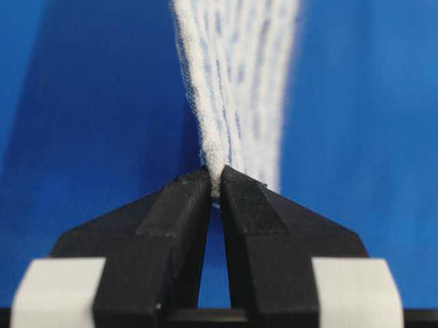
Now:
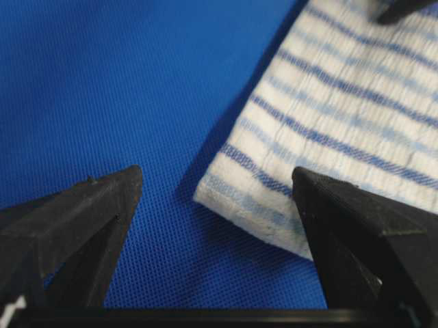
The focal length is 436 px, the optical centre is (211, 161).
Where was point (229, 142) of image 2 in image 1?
out of view
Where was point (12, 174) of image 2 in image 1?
out of view
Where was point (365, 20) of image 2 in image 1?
out of view
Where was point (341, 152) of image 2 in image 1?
out of view
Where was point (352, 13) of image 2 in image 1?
out of view
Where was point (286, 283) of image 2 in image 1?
out of view
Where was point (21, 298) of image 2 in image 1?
on the gripper
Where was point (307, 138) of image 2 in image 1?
out of view
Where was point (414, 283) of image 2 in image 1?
on the gripper
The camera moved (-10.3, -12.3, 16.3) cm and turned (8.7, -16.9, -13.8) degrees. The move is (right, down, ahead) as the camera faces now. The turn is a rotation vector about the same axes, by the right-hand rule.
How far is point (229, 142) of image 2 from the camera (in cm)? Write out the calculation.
In image 1: out of view, so can't triangulate
Depth: about 17.0 cm
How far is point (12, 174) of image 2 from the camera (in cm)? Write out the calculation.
In image 1: out of view, so can't triangulate
Depth: about 17.2 cm
